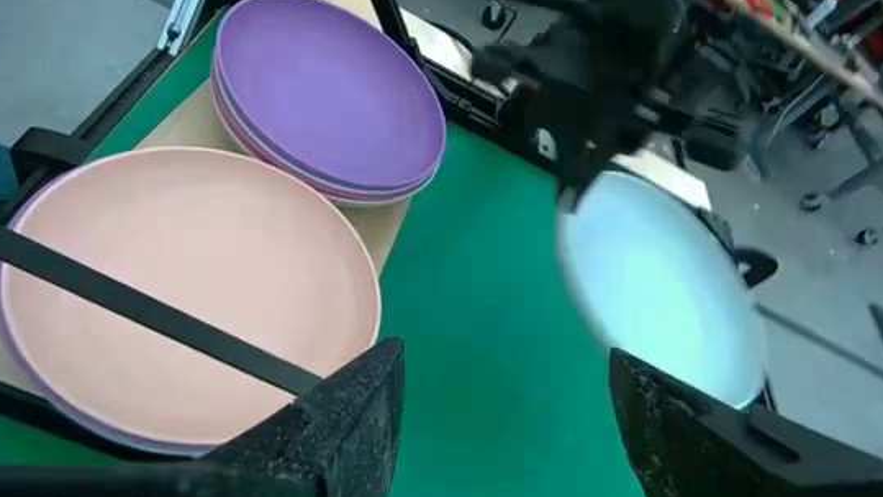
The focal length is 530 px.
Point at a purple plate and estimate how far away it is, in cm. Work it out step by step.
Location: (326, 89)
Opposite edges: (230, 12), (430, 172)
Apparent size = √((430 − 230)² + (172 − 12)²) = 256 px
Real size ≈ 19.0 cm
Distance = focal length × real size / apparent size = 530 × 19.0 / 256 = 39.3 cm
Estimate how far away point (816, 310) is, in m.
2.569
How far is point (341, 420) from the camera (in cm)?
7.1
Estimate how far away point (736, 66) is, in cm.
259.7
